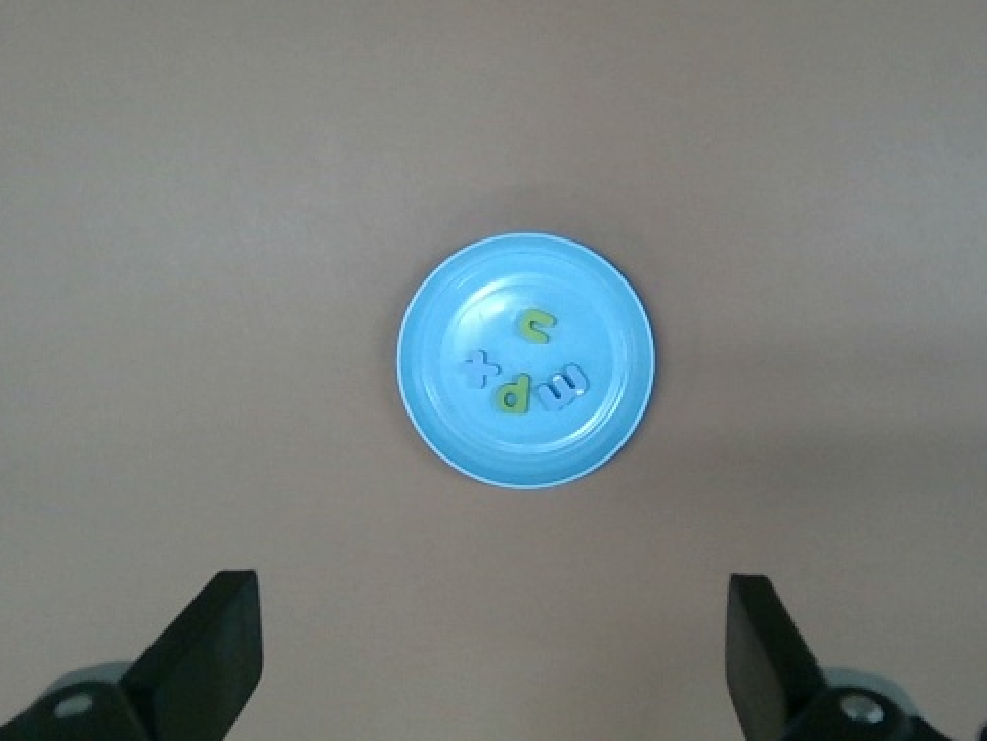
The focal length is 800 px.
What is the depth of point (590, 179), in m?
0.64
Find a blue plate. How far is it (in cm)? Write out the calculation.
Pixel: (525, 353)
Edge pixels: (398, 361), (654, 361)
Span in pixels = 654 − 398 = 256 px
Actual span ≈ 19.9 cm
Distance = focal length × actual span ÷ span in pixels = 800 × 19.9 ÷ 256 = 62.2 cm
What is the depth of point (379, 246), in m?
0.64
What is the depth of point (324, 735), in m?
0.66
